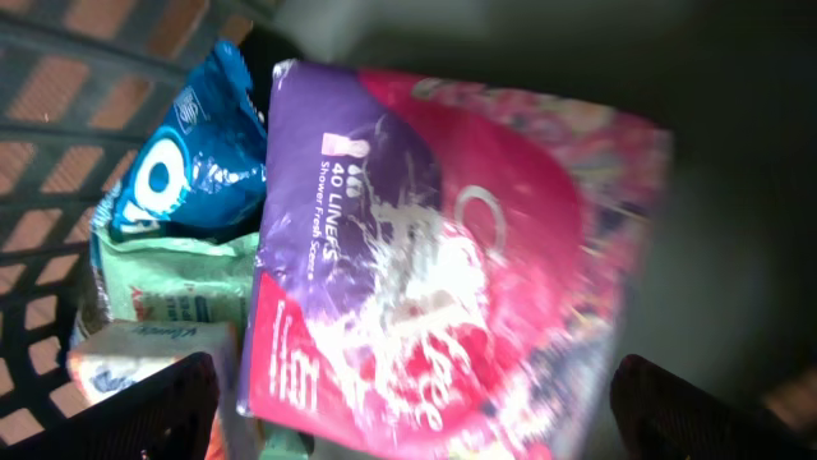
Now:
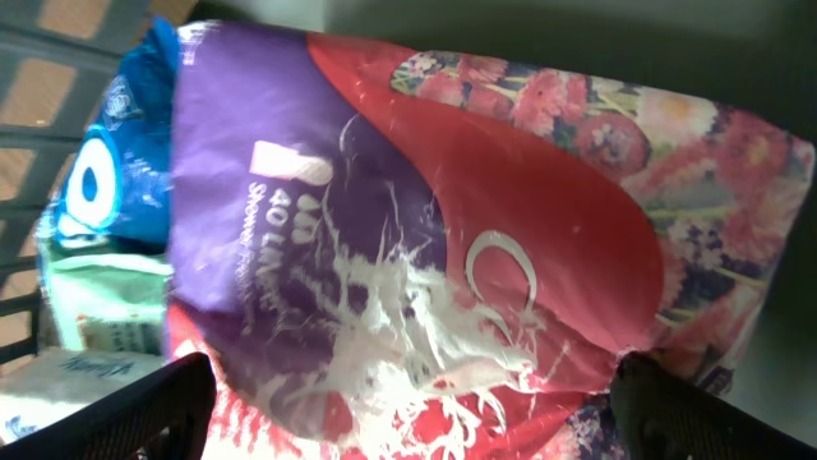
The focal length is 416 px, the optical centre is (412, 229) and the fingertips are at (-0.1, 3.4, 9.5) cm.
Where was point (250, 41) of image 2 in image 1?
[320, 73]
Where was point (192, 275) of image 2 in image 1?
[279, 231]
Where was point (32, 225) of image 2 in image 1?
[83, 214]
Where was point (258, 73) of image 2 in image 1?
[326, 92]
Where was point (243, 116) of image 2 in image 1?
[315, 119]
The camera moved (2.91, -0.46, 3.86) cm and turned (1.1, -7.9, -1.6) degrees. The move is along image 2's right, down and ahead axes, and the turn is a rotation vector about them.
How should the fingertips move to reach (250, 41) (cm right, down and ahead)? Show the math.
Match in image 1: (320, 73)
Lens distortion: small
With the camera's turn undone = (320, 73) rotated by (-1.1, 7.9, 1.6) degrees = (383, 83)
Shift in x = 383 - 250 = 133 px
Pixels from centre = 383 - 412 = -29 px
Depth = (focal length · move right - pixels from centre · move ahead) / shift = (416 · 2.91 - (-29) · 3.86) / 133 = (1210.56 - (-111.94)) / 133 = 1322.5 / 133 = 9.9 cm
Right of the camera = (x - centre x) · depth / focal length = (250 - 412) · 9.9 / 416 = -3.9 cm
Down from the camera = (y - centre y) · depth / focal length = (41 - 229) · 9.9 / 416 = -4.5 cm
From the fingertips = (right, down, depth) - fingertips = (-3.9, -4.5, 9.9) - (-0.1, 3.4, 9.5) = (-3.8, -7.9, 0.4) cm
Between the fingers? no
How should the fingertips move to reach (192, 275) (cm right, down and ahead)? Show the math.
Match in image 1: (279, 231)
Lens distortion: small
With the camera's turn undone = (279, 231) rotated by (-1.1, 7.9, 1.6) degrees = (340, 236)
Shift in x = 340 - 192 = 148 px
Pixels from centre = 340 - 412 = -72 px
Depth = (focal length · move right - pixels from centre · move ahead) / shift = (416 · 2.91 - (-72) · 3.86) / 148 = (1210.56 - (-277.92)) / 148 = 1488.48 / 148 = 10.1 cm
Right of the camera = (x - centre x) · depth / focal length = (192 - 412) · 10.1 / 416 = -5.3 cm
Down from the camera = (y - centre y) · depth / focal length = (275 - 229) · 10.1 / 416 = 1.1 cm
From the fingertips = (right, down, depth) - fingertips = (-5.3, 1.1, 10.1) - (-0.1, 3.4, 9.5) = (-5.2, -2.3, 0.6) cm
Between the fingers? no
